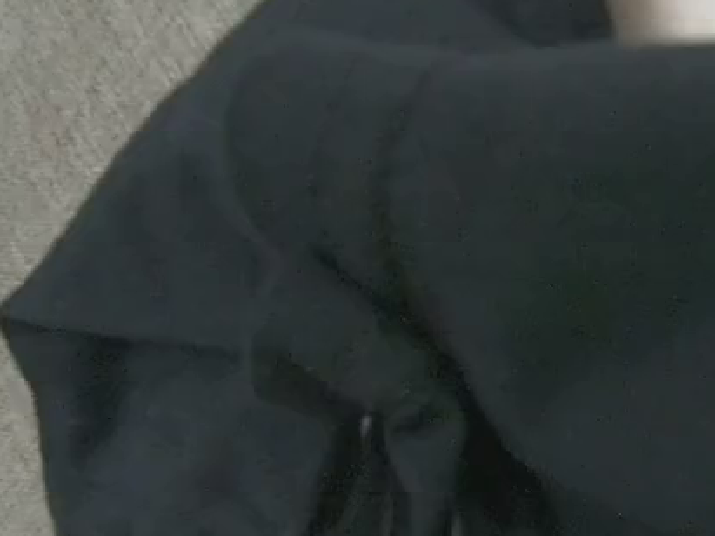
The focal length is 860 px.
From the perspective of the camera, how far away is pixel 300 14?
11.7cm

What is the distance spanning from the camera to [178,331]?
119mm

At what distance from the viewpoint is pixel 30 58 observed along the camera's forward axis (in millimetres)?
171

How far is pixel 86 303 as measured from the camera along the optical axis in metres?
0.126

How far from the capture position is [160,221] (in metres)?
0.117

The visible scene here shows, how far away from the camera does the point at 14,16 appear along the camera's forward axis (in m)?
0.174

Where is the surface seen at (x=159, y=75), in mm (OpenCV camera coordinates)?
(-35, -34, 154)

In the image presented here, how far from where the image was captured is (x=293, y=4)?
0.388ft

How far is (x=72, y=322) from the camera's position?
0.421 ft

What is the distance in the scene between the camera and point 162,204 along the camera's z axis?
117 mm
